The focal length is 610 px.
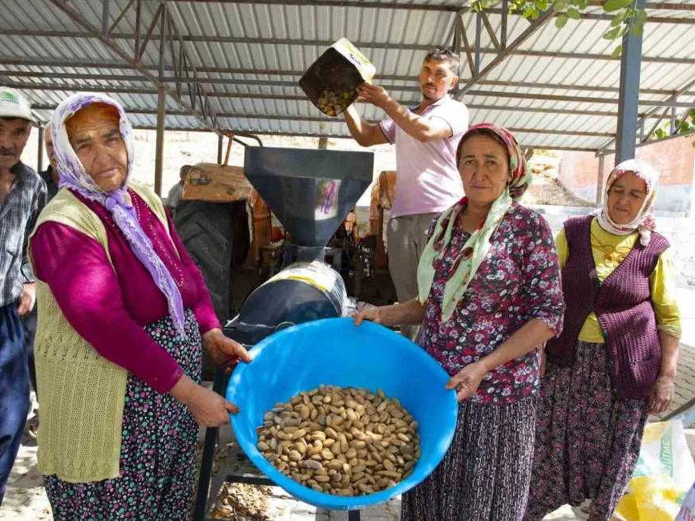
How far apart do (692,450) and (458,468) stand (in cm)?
224

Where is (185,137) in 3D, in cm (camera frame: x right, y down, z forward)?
(-661, -502, 2462)

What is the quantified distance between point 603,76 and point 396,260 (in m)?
7.70

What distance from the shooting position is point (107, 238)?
1.48m

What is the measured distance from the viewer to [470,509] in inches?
73.1

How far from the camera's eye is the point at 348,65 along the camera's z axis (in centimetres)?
280

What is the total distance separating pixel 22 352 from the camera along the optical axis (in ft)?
7.71

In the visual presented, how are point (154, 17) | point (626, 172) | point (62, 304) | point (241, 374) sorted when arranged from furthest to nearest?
point (154, 17) > point (626, 172) > point (241, 374) > point (62, 304)

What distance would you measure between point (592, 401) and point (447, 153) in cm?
129

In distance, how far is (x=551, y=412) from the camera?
2517 millimetres

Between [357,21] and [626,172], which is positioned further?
[357,21]

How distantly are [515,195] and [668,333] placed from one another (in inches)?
39.7

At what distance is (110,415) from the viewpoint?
1.49 m

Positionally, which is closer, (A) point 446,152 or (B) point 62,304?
(B) point 62,304

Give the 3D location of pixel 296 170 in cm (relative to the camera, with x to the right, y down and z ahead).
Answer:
(-24, -42, 280)

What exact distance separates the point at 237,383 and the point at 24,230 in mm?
1321

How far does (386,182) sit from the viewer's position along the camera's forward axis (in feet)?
13.6

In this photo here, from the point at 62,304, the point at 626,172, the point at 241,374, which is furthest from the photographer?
the point at 626,172

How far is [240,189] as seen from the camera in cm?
368

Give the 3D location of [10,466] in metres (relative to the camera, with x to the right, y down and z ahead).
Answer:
(-1.28, 0.78, 2.26)

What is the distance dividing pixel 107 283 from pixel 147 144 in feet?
76.8

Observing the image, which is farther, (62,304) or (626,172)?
(626,172)

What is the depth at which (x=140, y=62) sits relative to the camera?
7.62 metres
